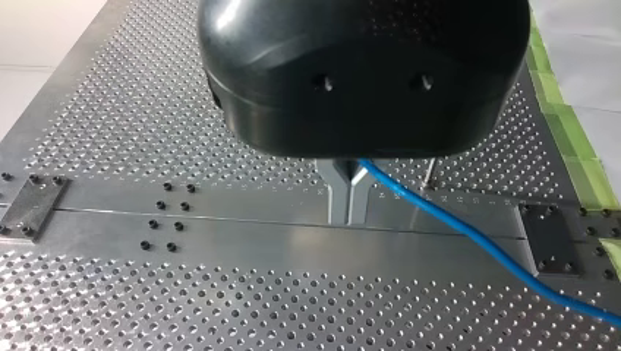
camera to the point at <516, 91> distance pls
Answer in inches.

Estimated at 28.5 in.

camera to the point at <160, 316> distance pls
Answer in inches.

Estimated at 18.2 in.

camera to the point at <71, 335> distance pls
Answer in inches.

Estimated at 17.6 in.

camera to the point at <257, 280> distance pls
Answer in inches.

Estimated at 19.4 in.

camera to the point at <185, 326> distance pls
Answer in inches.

Estimated at 17.9 in.

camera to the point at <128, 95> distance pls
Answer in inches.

Estimated at 27.5 in.

